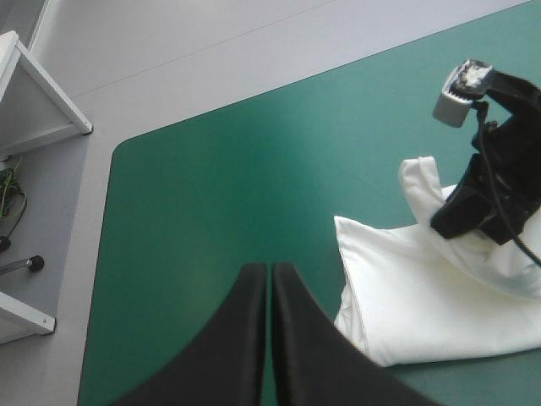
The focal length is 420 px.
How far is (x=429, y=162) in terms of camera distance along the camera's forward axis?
0.42 m

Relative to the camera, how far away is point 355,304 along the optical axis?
0.47 meters

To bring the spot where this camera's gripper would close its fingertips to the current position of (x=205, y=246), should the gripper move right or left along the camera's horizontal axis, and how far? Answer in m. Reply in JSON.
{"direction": "left", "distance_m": 0.088}

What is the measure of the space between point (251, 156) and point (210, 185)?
0.08 metres

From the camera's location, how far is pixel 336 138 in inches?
25.12

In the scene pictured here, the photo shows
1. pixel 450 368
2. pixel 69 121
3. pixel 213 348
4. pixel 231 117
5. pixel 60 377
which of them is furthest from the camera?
pixel 69 121

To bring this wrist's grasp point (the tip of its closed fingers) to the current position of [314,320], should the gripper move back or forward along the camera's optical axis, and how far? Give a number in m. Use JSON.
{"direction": "back", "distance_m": 0.035}

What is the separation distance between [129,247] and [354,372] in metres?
0.61

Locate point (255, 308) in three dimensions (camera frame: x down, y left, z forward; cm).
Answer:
(2.7, 0.2, 9.0)

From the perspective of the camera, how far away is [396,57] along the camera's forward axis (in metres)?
0.71

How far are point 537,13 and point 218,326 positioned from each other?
789mm

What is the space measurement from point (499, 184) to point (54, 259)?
189.5 cm

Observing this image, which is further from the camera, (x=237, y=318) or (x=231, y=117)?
(x=231, y=117)

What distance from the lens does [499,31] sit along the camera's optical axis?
2.204ft

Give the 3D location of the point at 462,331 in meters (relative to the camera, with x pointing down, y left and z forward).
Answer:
(0.151, -0.197, 0.425)

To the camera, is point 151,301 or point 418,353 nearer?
point 418,353

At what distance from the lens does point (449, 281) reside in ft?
1.51

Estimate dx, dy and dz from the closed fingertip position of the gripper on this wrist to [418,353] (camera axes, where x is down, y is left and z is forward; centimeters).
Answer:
(14.1, -15.1, 30.4)

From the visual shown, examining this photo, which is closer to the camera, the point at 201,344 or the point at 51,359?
the point at 201,344

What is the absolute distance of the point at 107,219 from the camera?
681 mm

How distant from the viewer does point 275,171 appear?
0.64m

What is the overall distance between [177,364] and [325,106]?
64.9 centimetres

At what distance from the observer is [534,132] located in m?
0.34

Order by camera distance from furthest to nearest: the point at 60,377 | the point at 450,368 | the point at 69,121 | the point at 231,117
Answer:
the point at 69,121
the point at 60,377
the point at 231,117
the point at 450,368

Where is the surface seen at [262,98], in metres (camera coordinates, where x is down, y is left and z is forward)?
(-0.151, 0.008, 0.752)

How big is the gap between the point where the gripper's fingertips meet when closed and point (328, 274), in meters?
0.40

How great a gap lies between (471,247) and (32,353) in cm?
167.1
